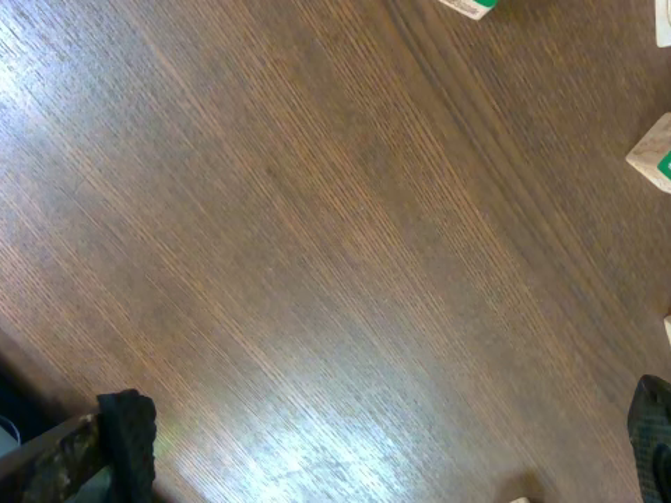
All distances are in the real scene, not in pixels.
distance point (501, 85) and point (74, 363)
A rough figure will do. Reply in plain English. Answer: Close to 12 inches.
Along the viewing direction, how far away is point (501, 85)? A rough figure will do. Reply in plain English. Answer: 9 inches or so.
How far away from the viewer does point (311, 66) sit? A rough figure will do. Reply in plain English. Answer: Its depth is about 9 inches.
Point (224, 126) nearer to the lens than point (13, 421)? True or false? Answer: true
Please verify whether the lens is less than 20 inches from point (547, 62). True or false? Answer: true
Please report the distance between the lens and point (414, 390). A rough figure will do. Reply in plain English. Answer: Somewhere near 11 inches.
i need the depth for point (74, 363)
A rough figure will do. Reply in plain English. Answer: 12 inches, roughly.
